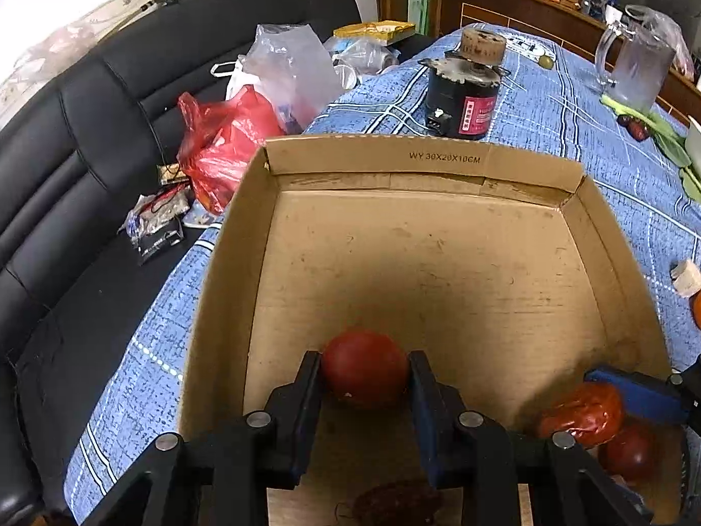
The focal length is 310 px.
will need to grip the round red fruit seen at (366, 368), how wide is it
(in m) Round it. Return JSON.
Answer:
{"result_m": 0.03}
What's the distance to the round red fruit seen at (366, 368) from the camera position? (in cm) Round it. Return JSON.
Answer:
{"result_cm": 10}
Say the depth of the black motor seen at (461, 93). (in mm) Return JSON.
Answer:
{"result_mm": 192}
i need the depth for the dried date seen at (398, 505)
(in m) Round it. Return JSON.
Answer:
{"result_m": 0.09}
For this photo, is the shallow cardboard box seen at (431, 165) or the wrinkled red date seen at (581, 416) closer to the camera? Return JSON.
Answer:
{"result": "wrinkled red date"}
